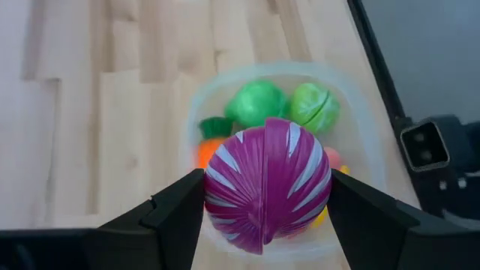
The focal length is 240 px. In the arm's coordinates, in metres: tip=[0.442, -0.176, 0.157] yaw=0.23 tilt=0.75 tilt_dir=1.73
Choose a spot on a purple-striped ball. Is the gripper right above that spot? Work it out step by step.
Purple-striped ball: pixel (267, 184)
Where the gripper would land: (264, 179)
Offset right in the image ≈ -0.002 m
Offset up in the image ≈ -0.006 m
Image right, in the arm's axes = (cos(yaw), sin(yaw)) = (cos(0.23), sin(0.23)) = (0.974, 0.228)
Image up, in the arm's axes = (-sin(yaw), cos(yaw)) = (-0.228, 0.974)
Move = offset right · image right + offset up · image up = -0.002 · (0.974, 0.228) + (-0.006) · (-0.228, 0.974) = (-0.001, -0.006) m
Target = tip + move = (0.442, -0.176) + (-0.001, -0.006) = (0.441, -0.182) m
Length of the move = √((-0.001)² + (-0.006)²) = 0.006 m
Lined up (within 0.02 m)? 0.006 < 0.02, so yes
